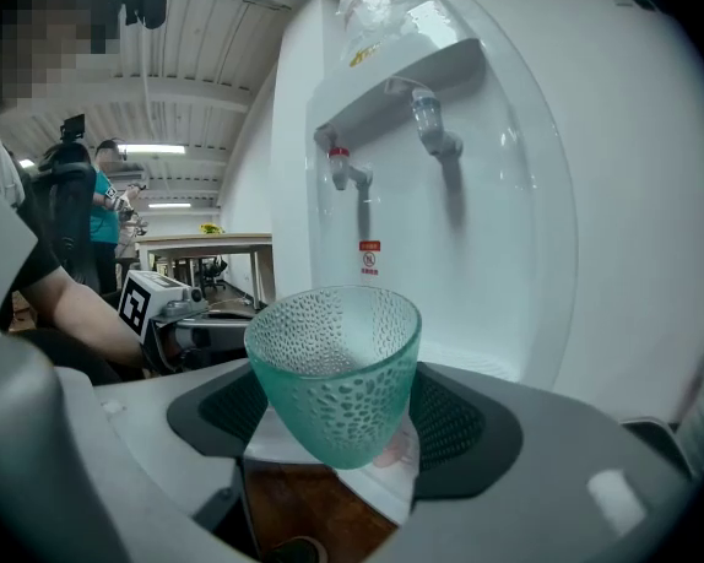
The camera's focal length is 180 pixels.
Which sits in front relative to the camera, point (220, 389) or point (228, 292)?
Going with point (220, 389).
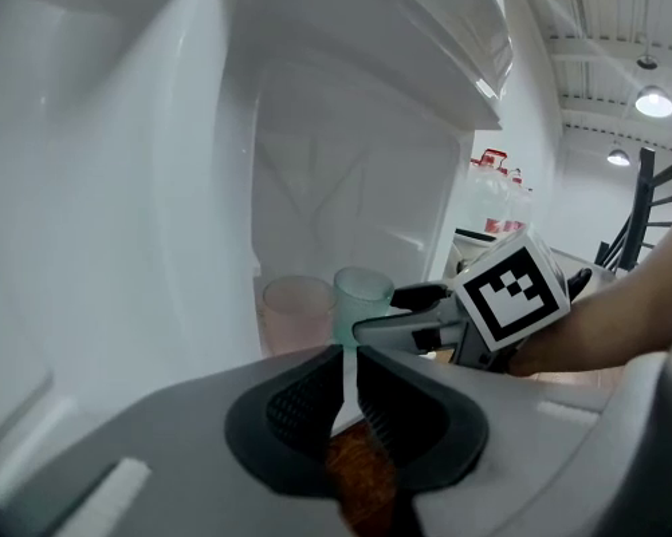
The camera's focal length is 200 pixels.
Which sits in front relative to the camera, point (478, 305) or point (286, 218)?
Going with point (478, 305).
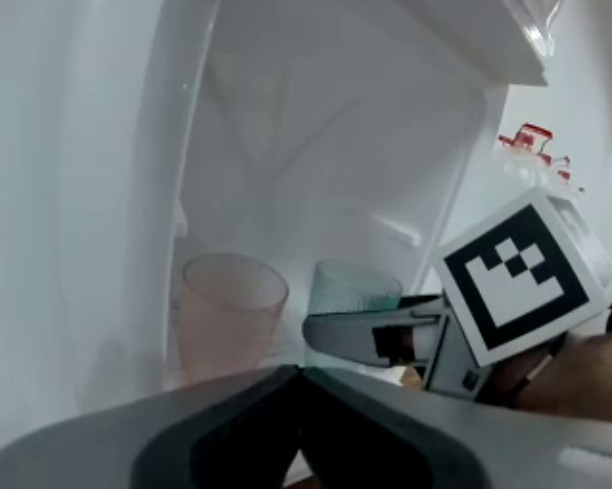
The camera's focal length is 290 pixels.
Which sits in front relative to the camera, point (411, 154) or point (164, 81)?
Going with point (164, 81).
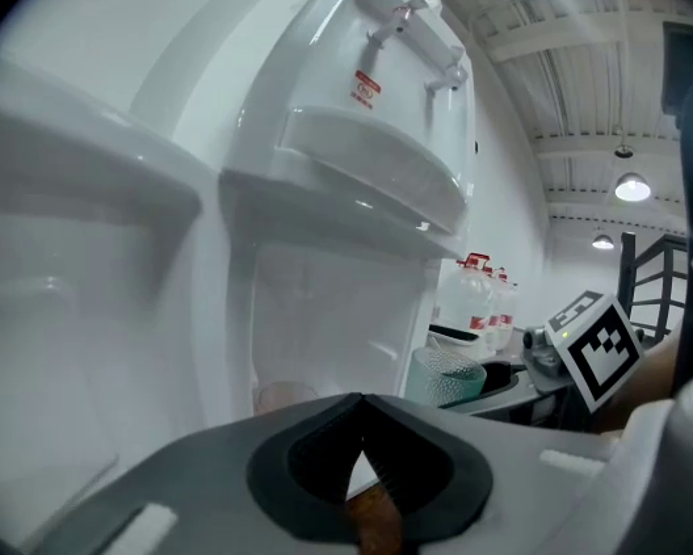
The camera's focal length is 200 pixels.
Which sits in front relative to the camera, point (292, 165) or point (288, 242)?
Going with point (292, 165).
